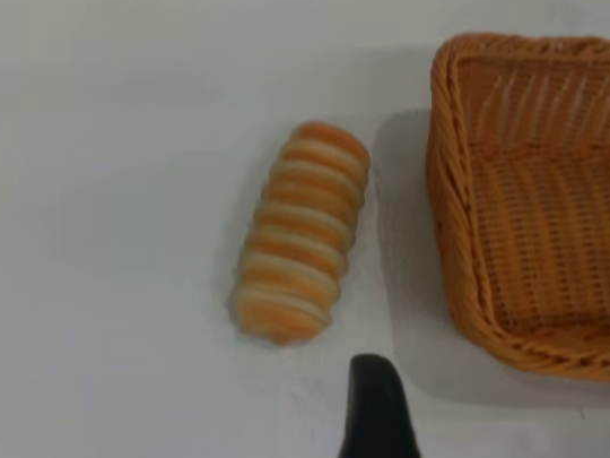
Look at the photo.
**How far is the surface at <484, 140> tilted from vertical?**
About 39°

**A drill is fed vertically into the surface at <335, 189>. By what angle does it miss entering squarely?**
About 13°

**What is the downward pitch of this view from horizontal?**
About 64°

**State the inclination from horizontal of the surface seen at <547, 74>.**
About 79°

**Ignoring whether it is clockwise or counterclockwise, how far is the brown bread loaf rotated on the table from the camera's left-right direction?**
About 75°

